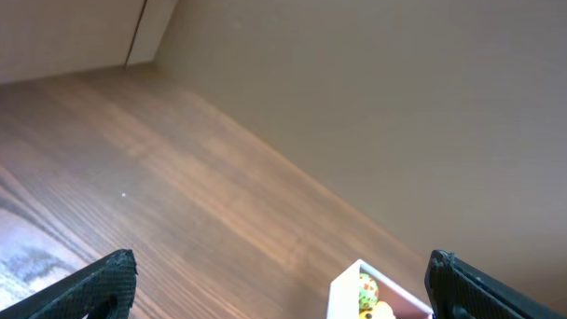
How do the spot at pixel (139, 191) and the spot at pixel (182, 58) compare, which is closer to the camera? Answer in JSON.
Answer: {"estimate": "spot at pixel (139, 191)"}
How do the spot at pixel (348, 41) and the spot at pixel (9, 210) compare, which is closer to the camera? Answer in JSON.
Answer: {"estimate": "spot at pixel (9, 210)"}
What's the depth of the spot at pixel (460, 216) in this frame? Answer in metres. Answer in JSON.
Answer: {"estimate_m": 0.854}
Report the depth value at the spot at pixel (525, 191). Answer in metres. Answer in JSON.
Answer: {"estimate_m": 0.779}
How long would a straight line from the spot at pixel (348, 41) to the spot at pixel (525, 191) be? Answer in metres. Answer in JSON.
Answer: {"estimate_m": 0.603}
